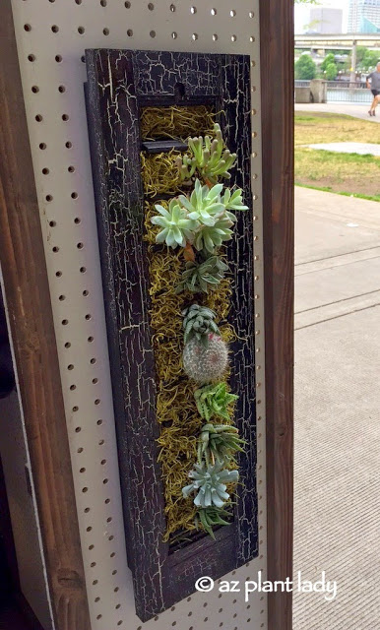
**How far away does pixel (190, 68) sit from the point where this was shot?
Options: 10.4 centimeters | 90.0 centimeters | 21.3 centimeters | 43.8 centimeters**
90.0 centimeters

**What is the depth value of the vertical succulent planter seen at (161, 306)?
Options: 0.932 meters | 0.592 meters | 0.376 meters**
0.932 meters

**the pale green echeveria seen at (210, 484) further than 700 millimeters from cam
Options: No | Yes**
Yes

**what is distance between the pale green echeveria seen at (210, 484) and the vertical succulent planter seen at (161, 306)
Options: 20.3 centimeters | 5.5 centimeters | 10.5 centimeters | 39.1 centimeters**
20.3 centimeters

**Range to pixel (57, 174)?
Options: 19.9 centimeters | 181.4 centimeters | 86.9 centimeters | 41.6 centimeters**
86.9 centimeters

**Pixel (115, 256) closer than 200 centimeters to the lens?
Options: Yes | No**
Yes

